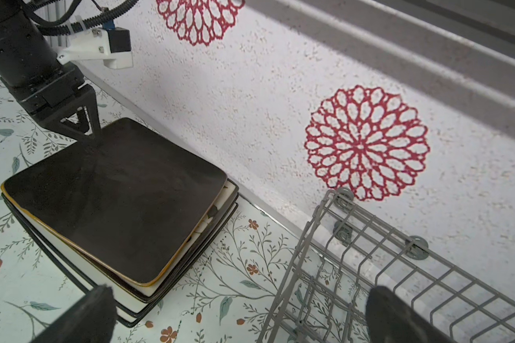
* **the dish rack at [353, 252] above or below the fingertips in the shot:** above
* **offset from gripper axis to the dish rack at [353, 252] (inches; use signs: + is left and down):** (-7.4, 9.8)
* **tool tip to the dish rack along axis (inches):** 10.0
